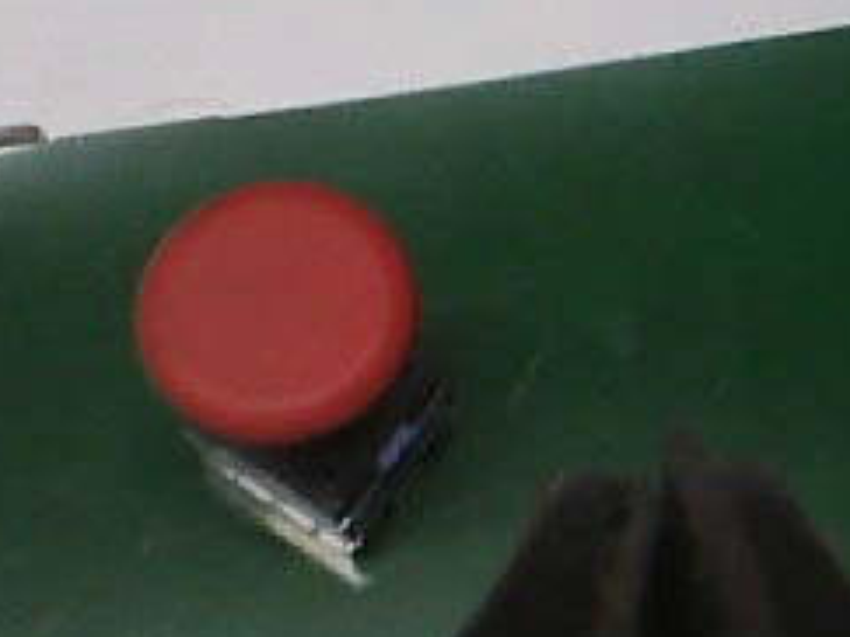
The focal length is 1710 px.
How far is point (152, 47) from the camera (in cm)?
40.4
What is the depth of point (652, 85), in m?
0.336
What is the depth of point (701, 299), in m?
0.320
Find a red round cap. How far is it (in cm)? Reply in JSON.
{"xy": [278, 309], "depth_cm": 24.2}
